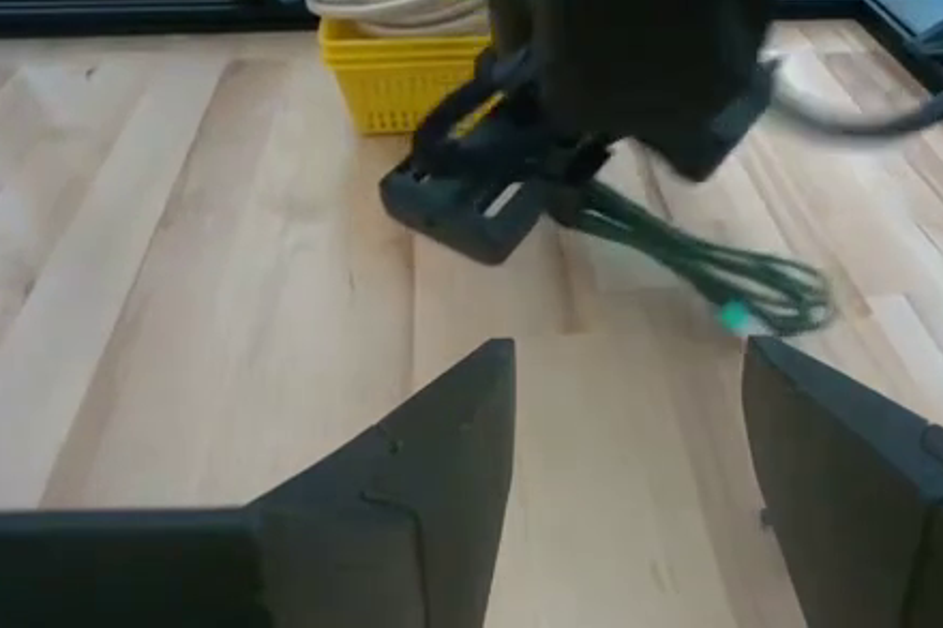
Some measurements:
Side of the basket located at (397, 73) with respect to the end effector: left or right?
Left, I think.
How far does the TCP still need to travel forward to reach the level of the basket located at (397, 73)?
Approx. 330 millimetres.
